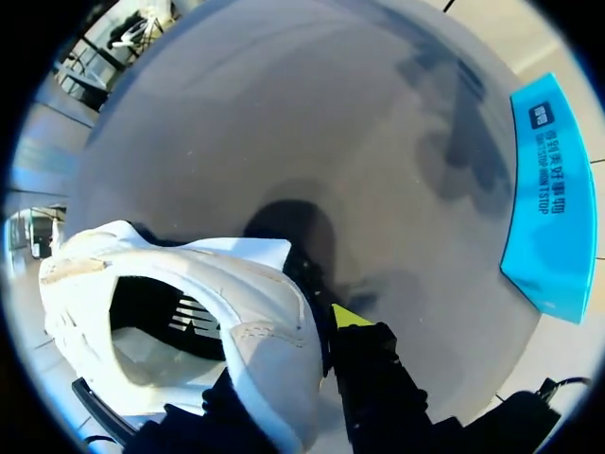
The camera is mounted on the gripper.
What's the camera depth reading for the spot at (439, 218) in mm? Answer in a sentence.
The camera is 159 mm from the spot at (439, 218).
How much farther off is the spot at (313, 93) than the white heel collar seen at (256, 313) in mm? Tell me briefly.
Close to 80 mm.
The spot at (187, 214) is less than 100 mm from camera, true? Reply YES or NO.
NO
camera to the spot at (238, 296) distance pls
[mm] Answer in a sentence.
Its depth is about 71 mm.
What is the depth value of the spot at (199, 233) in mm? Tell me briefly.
About 145 mm.
